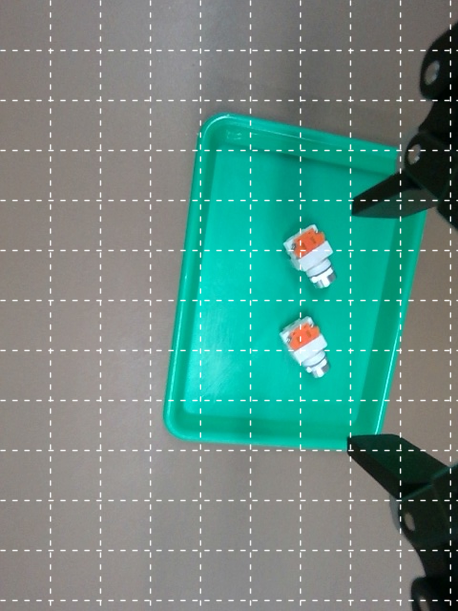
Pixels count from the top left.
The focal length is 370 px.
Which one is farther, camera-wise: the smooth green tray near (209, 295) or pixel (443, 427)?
pixel (443, 427)
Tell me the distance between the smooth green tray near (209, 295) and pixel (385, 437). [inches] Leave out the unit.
10.8
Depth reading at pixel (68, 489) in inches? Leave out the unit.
16.2
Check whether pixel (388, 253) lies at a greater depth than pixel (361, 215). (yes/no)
yes
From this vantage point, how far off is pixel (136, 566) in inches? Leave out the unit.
17.1
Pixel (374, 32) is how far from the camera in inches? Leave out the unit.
15.4
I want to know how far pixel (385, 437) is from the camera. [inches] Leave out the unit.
6.0
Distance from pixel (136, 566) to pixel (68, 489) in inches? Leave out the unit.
5.0
